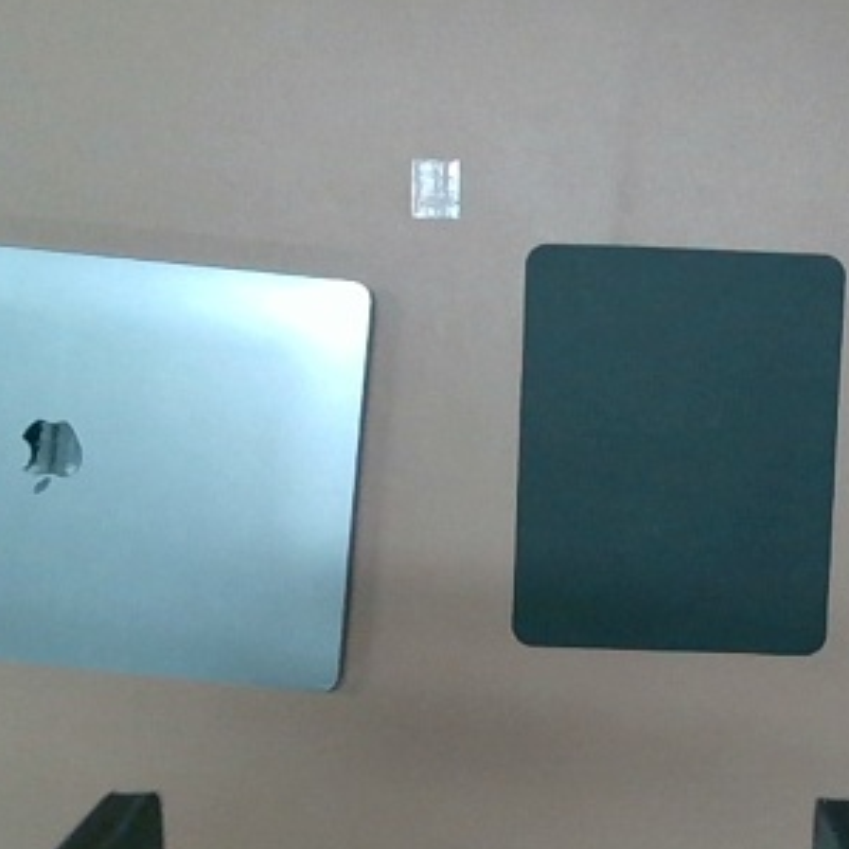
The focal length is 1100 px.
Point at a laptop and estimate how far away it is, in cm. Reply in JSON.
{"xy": [44, 458], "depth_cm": 55.5}
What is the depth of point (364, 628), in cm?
57.0
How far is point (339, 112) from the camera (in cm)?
55.7
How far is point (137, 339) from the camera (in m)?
0.553
